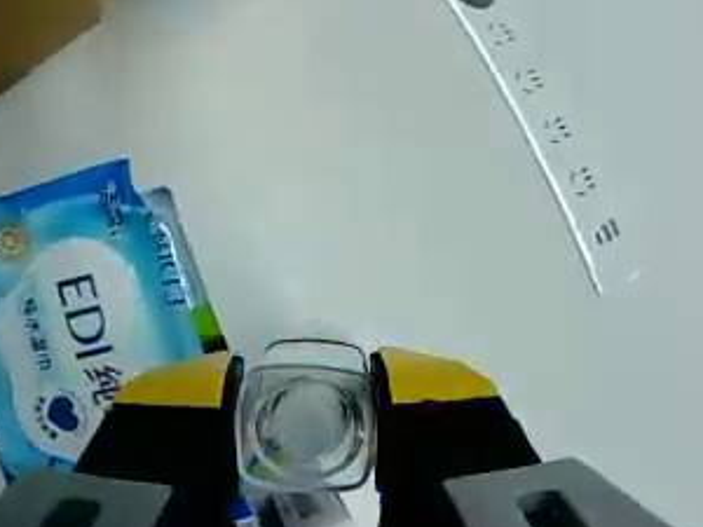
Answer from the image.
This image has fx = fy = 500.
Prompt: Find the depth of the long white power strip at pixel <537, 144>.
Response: 0.321 meters

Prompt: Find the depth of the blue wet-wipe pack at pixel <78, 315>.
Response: 0.191 meters

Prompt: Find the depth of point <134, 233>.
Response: 0.204 meters

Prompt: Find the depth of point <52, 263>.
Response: 0.192 meters

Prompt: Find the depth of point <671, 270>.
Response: 0.343 meters

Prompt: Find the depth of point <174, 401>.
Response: 0.091 meters

